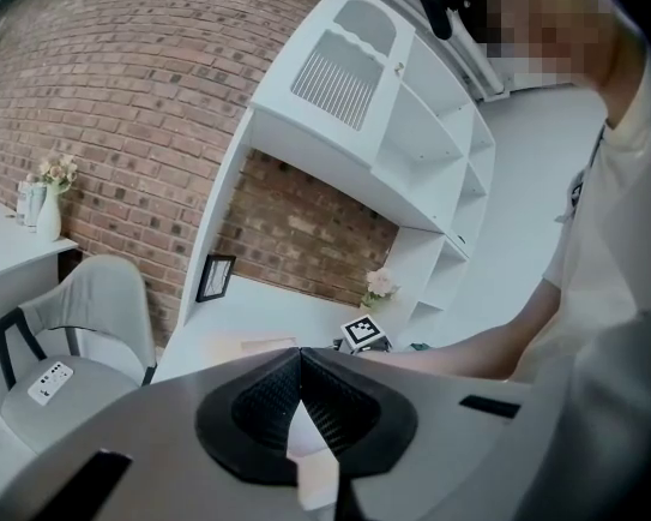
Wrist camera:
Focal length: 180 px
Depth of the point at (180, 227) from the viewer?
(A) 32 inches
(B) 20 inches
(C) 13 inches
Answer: (B)
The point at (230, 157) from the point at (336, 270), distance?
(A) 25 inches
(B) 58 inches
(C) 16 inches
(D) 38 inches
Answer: (A)
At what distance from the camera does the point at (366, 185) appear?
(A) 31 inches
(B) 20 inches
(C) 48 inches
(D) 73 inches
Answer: (B)
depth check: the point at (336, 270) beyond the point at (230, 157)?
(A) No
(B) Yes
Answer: (B)
